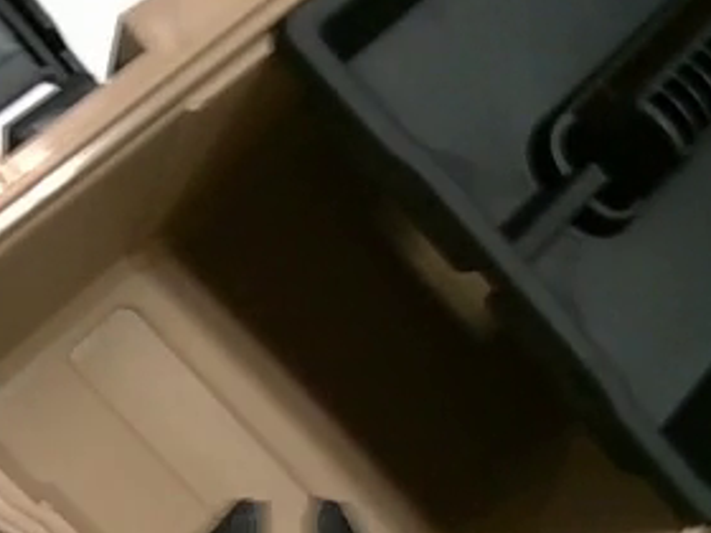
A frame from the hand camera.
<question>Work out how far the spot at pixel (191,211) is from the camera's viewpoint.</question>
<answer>433 millimetres.</answer>
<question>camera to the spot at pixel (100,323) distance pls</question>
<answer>The spot at pixel (100,323) sits about 423 millimetres away.</answer>
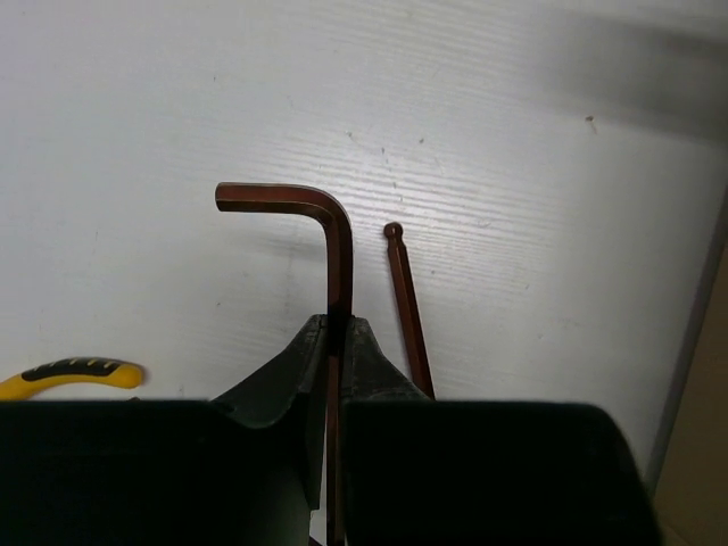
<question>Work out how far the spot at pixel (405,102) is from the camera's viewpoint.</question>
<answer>230 millimetres.</answer>
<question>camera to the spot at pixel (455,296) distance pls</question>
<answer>The spot at pixel (455,296) sits about 234 millimetres away.</answer>
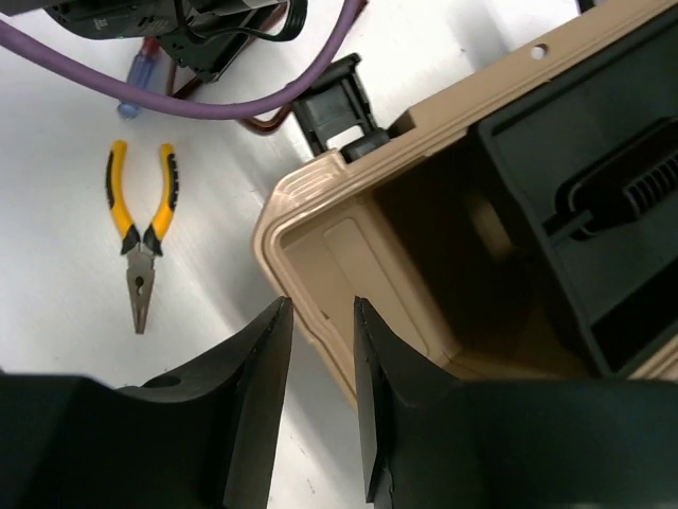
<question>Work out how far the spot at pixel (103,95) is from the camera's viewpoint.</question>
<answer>357 millimetres.</answer>
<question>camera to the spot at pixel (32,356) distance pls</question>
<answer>The spot at pixel (32,356) sits about 343 millimetres away.</answer>
